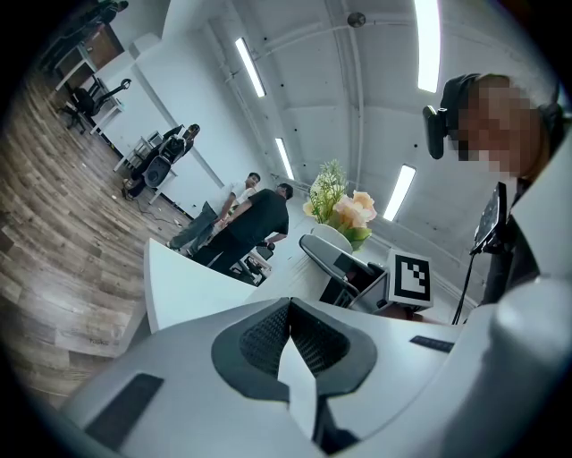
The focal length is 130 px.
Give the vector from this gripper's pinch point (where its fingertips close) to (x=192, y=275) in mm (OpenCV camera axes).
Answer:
(-236, 52, 166)

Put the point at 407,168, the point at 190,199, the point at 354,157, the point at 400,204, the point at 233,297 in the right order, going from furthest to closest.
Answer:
the point at 190,199, the point at 354,157, the point at 400,204, the point at 407,168, the point at 233,297

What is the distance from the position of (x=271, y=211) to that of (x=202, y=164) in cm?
318.6

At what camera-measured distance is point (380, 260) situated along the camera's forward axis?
3.10 metres

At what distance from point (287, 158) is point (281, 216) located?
227.6 cm

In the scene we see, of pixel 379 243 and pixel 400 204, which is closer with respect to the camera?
pixel 400 204

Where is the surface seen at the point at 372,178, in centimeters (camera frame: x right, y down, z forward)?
(194.5, -121.6, 270.4)

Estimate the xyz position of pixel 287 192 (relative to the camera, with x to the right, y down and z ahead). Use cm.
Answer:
(-0.7, -47.5, 163.5)

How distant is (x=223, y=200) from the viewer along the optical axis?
1.71 meters

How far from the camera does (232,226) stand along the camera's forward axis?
133.8cm

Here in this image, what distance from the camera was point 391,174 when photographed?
90.33 inches

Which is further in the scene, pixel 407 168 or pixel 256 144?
pixel 256 144

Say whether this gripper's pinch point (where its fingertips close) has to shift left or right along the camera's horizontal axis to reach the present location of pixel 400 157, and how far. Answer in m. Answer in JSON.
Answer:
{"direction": "right", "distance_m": 2.102}

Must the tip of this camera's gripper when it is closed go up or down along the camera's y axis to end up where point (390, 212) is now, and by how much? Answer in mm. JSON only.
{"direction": "up", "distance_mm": 397}

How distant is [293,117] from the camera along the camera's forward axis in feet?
8.86

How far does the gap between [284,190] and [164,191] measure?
3.39 metres

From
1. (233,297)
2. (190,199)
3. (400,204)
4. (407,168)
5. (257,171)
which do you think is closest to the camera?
(233,297)

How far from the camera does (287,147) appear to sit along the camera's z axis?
3.21m

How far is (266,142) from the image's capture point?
3.67 meters

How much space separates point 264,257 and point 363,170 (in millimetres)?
3215

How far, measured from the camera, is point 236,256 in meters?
1.40

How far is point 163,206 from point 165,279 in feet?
11.07

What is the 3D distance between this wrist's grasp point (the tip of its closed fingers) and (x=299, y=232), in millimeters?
4071

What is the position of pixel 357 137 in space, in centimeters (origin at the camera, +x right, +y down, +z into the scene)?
(136.1, -184.9, 217.2)

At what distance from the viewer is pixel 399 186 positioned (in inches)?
65.26

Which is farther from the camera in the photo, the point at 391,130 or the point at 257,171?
the point at 257,171

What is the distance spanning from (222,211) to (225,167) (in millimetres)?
2714
